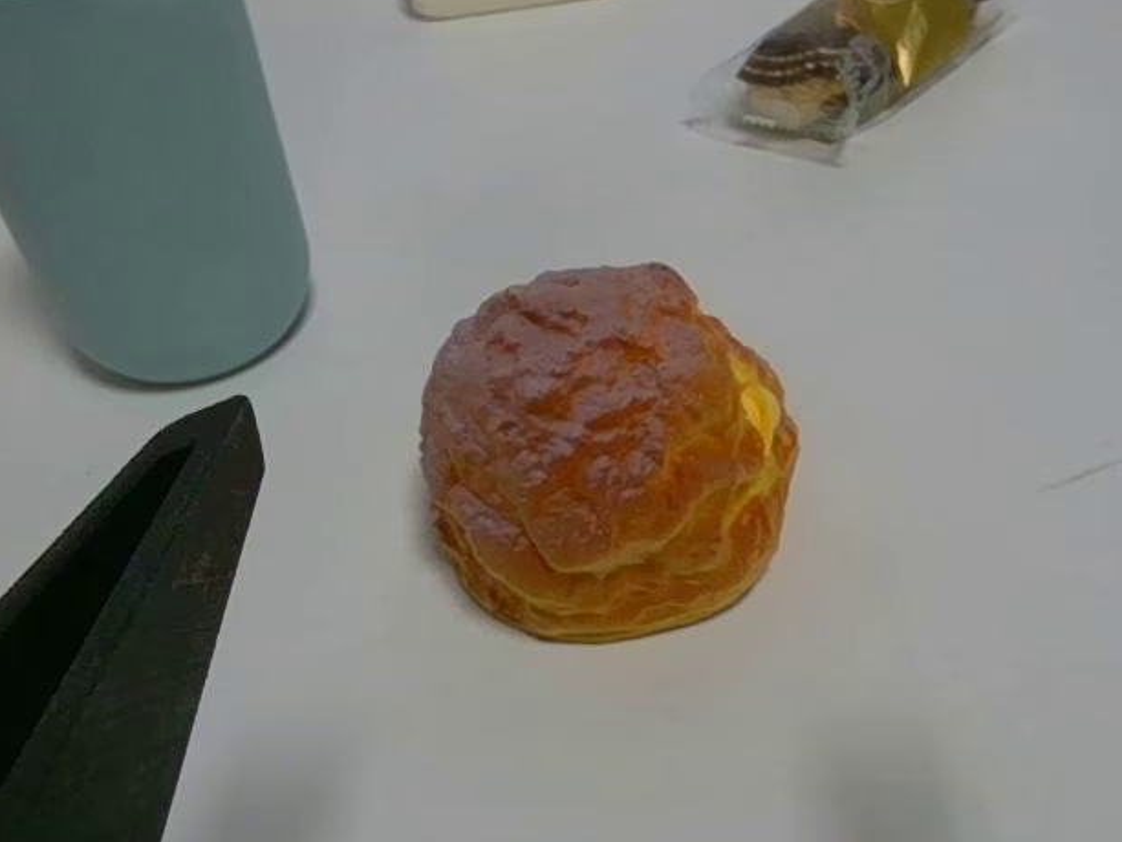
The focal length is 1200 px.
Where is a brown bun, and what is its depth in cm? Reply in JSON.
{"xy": [606, 449], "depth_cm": 20.6}
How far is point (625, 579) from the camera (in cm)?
22.1
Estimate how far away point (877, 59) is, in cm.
37.8
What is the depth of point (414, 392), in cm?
30.4
